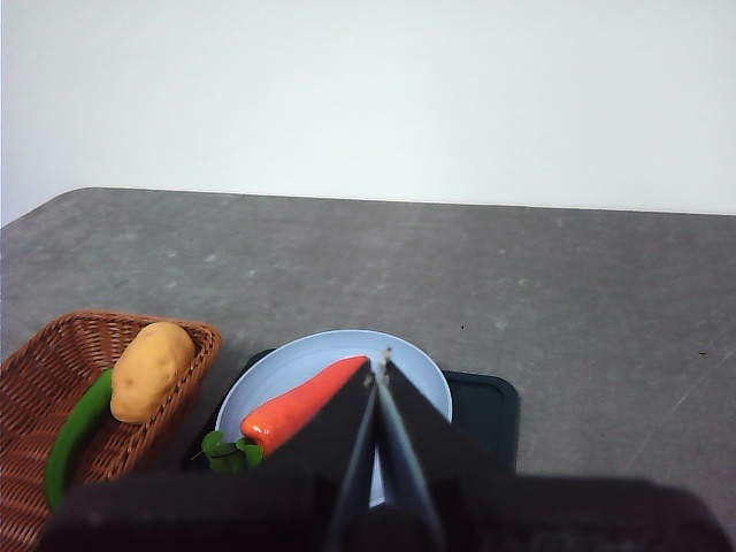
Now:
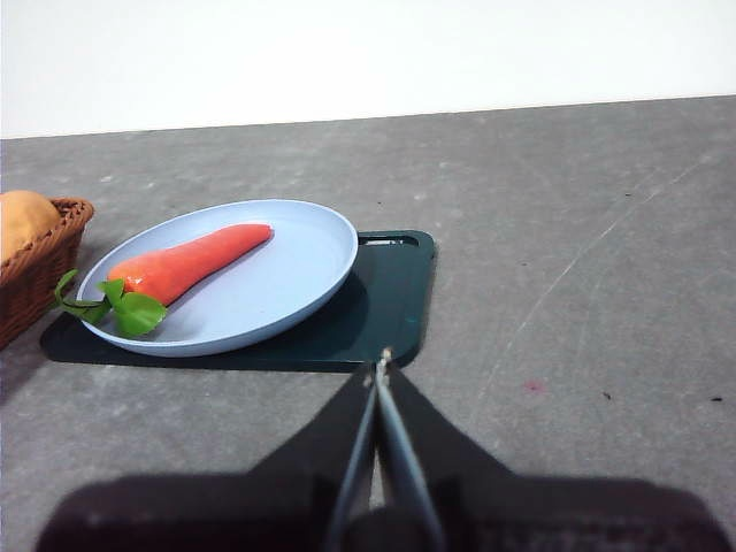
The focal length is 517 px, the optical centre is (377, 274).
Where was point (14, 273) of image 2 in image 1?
[166, 420]
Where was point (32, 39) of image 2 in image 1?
[142, 107]
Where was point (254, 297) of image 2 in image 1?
hidden
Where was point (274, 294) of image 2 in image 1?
hidden
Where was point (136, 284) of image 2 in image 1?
[264, 435]
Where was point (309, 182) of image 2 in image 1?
[396, 289]
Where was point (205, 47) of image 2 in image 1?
[301, 130]
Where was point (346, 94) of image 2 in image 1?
[428, 181]
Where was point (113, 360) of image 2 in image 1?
hidden
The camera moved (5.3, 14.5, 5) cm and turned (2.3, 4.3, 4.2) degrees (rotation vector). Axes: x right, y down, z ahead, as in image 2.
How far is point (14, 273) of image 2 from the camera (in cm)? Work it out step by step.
Same point in image 1: (166, 420)
Lens distortion: small
Without the rotation = (166, 420) rotated by (-2.3, -4.3, -4.2) degrees = (129, 465)
Disparity in y = 465 − 273 = 192 px
Pixels from centre = 465 − 274 = 191 px
Depth = (focal length × move down − pixels from centre × move ahead) / disparity = (517 × 14.5 − 191 × 5) / 192 = (7496.5 − 955) / 192 = 6541.5 / 192 = 34.1 cm
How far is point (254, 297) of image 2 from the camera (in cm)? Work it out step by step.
Same point in image 1: hidden, so can't triangulate
Depth ≈ 37.6 cm
